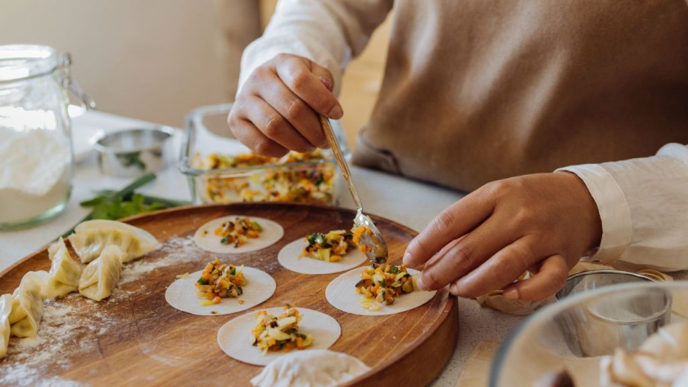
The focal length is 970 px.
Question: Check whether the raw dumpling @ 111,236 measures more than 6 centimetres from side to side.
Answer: no

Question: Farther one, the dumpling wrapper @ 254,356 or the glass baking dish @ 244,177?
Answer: glass baking dish

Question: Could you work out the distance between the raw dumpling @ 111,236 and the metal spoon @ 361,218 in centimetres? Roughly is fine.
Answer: 22

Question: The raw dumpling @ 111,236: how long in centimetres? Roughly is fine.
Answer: 8

